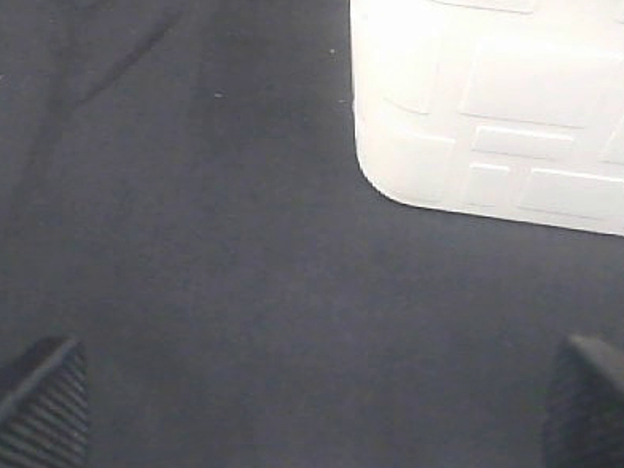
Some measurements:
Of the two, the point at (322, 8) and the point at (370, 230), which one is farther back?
point at (322, 8)

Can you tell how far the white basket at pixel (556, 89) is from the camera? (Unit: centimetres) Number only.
27.2

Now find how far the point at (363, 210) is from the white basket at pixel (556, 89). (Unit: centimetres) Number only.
12.0

